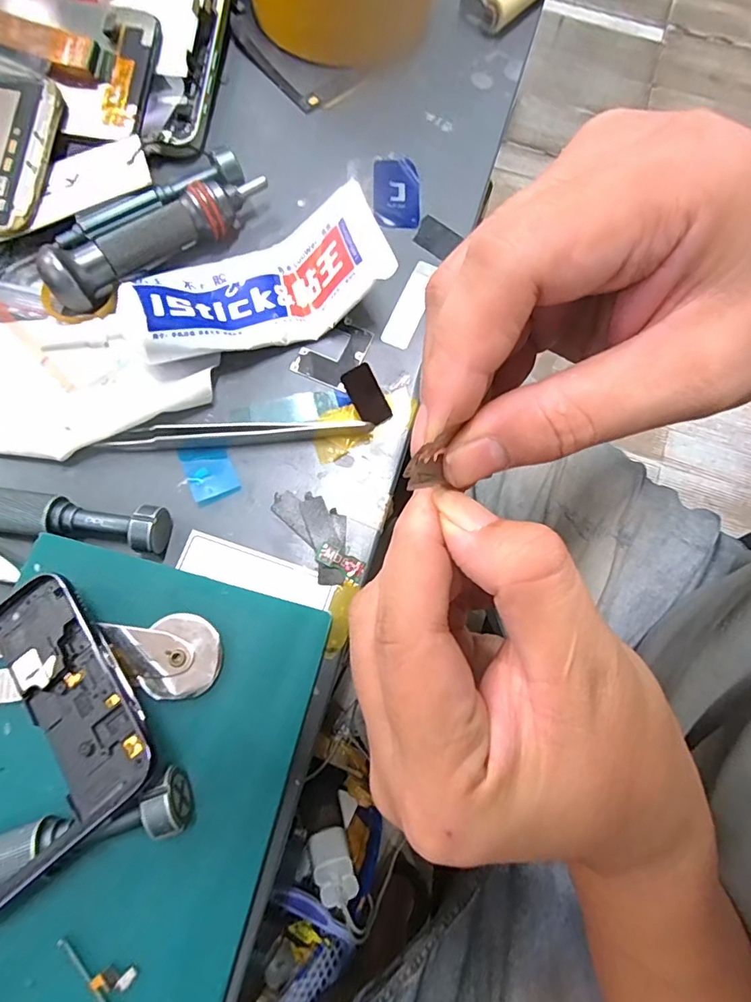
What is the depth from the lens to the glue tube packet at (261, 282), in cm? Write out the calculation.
Opposite edges: (140, 348), (385, 236)
Physical size across the line of sight: about 10.9 cm
Size in pixels = sqrt((385 - 140)^2 + (348 - 236)^2) = 269 px
Focal length: about 500 px
Distance from the camera = focal length * physical size / size in pixels = 500 * 10.9 / 269 = 20.3 cm
